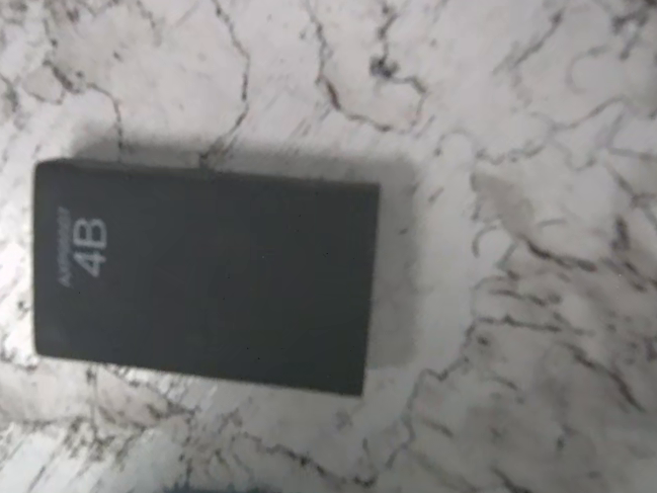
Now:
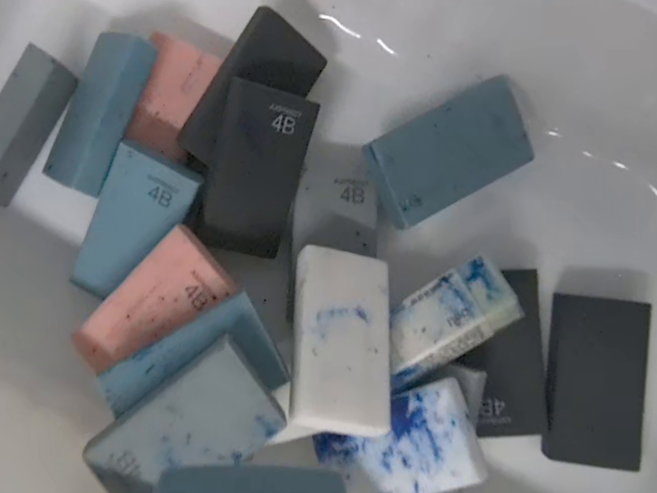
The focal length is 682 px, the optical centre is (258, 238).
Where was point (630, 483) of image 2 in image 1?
out of view
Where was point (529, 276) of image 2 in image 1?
out of view
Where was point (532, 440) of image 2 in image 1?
out of view
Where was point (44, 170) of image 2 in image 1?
out of view
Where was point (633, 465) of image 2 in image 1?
out of view
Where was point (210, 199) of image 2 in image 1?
out of view
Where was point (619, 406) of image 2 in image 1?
out of view
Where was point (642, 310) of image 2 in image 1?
out of view
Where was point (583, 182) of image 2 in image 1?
out of view
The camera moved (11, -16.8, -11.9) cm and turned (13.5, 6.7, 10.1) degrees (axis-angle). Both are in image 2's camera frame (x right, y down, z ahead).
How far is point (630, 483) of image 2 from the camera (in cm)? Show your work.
In image 1: out of view, so can't triangulate
Depth ≈ 20.4 cm
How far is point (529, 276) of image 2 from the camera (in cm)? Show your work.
In image 1: out of view, so can't triangulate
Depth ≈ 19.7 cm
